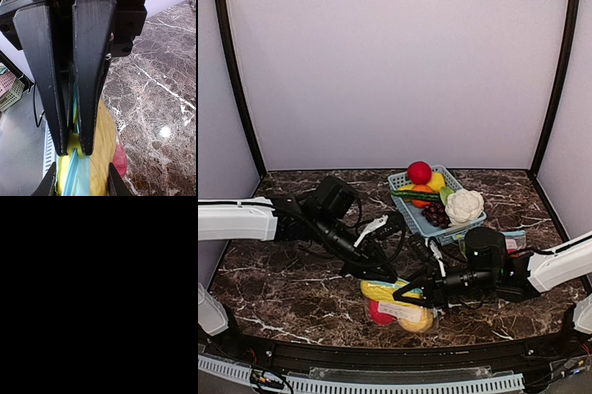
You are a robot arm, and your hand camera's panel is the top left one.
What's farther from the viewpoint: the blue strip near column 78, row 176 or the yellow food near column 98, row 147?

yellow food

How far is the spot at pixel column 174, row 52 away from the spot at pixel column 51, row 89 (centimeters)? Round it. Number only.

37

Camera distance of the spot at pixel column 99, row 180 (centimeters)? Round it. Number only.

7

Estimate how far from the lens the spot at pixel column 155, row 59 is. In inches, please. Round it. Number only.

14

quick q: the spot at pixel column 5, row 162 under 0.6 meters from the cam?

Yes.

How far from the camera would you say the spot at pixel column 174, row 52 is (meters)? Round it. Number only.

0.32

